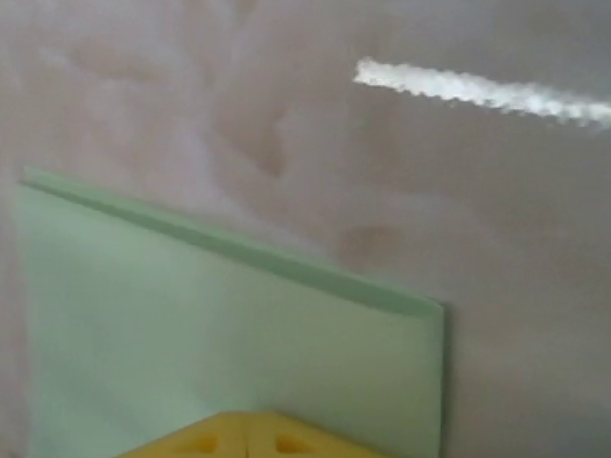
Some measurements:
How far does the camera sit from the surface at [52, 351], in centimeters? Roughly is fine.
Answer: Roughly 13 centimeters from the viewpoint.
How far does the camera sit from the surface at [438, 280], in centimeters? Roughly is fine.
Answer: Roughly 7 centimeters from the viewpoint.
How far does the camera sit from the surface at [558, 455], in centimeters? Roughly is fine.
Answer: Roughly 7 centimeters from the viewpoint.
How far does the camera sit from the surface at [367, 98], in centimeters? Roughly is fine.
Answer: Roughly 7 centimeters from the viewpoint.
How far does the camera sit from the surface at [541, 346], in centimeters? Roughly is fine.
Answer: Roughly 7 centimeters from the viewpoint.
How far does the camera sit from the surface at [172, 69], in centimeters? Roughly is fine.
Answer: Roughly 9 centimeters from the viewpoint.
